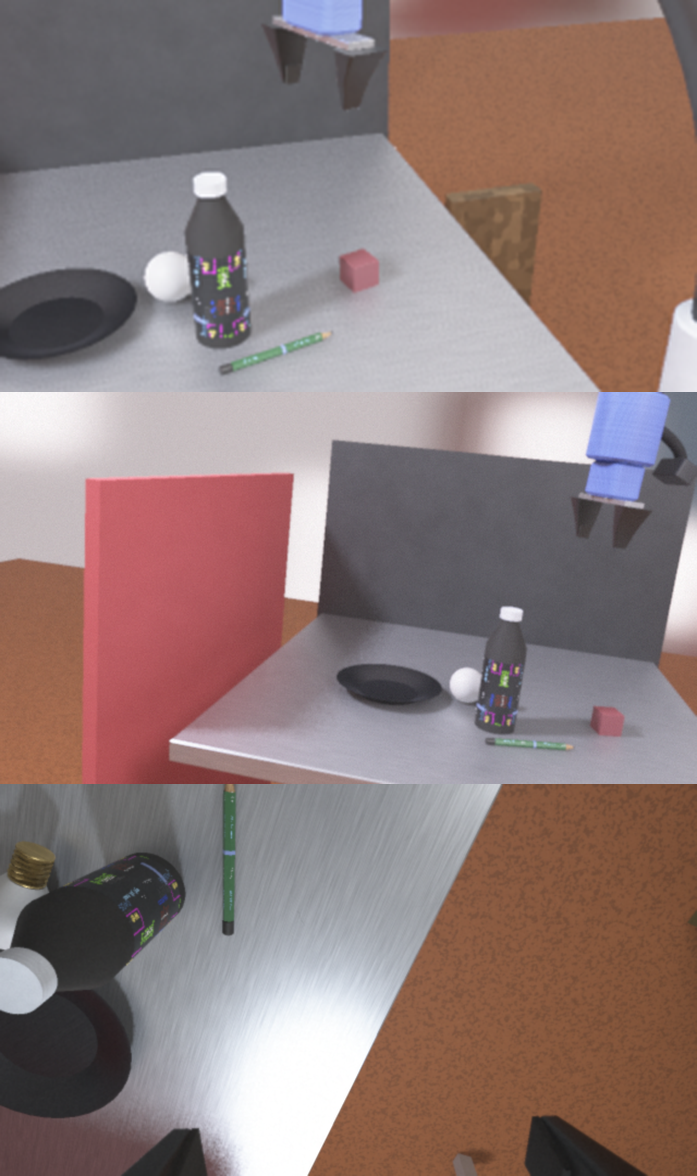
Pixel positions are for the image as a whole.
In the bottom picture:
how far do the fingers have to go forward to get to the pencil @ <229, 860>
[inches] The forward distance from the fingertips along the gripper's axis to the pencil @ <229, 860> is 11.7 inches.
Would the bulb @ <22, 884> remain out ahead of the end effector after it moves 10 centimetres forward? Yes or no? yes
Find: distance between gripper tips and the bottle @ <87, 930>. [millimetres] The gap from the gripper tips to the bottle @ <87, 930> is around 220 millimetres.
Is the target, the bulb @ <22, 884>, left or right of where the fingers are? Compared with the jaws, the bulb @ <22, 884> is off to the left.
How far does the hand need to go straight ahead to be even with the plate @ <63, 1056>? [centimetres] Along the gripper's pointing direction, the plate @ <63, 1056> lies ahead of the fingertips by 31.4 centimetres.
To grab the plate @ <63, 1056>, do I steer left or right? The lateral correction needed for the plate @ <63, 1056> is to the left.
